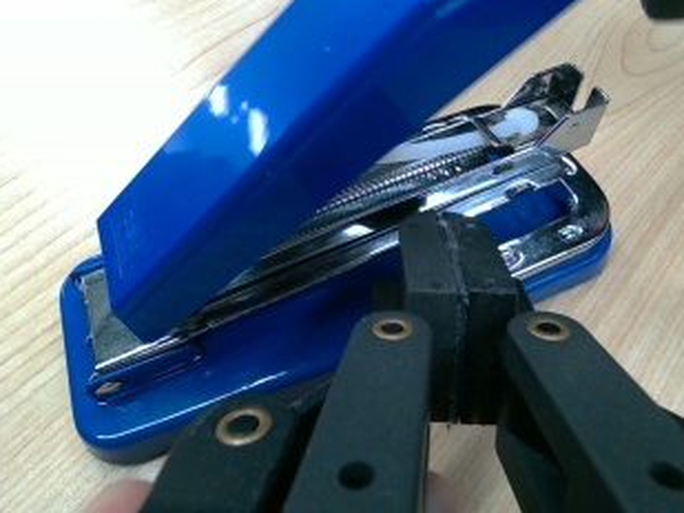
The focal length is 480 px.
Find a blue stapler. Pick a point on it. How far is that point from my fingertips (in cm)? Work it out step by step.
Where the fingertips would meet: at (435, 275), depth: about 11.2 cm
Blue stapler: at (204, 275), depth: about 8.2 cm
Forward = object depth - fingertip depth = 8.2 - 11.2 = -3.0 cm
Right of the fingertips: about -4.2 cm
Down from the fingertips: about -0.2 cm
Straight-line distance = sqrt(forward^2 + right^2 + down^2) = sqrt((-3.0)^2 + (-4.2)^2 + (-0.2)^2) = 5.2 cm
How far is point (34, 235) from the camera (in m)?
0.128
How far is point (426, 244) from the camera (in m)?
0.073
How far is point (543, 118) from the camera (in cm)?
10.9
